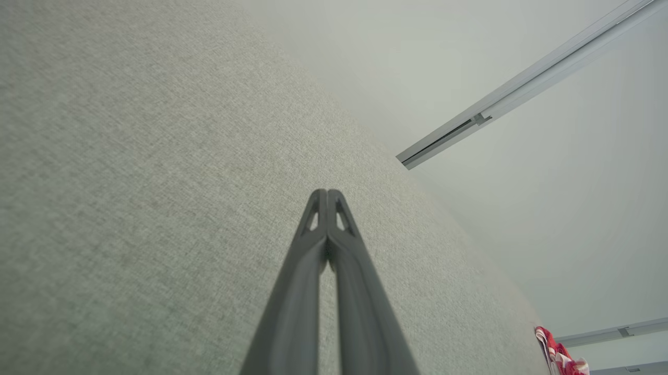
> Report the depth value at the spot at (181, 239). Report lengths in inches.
5.1 inches
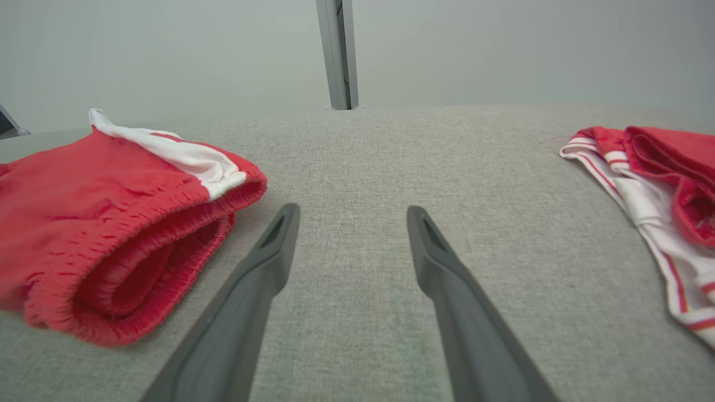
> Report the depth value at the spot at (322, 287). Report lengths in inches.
5.4 inches
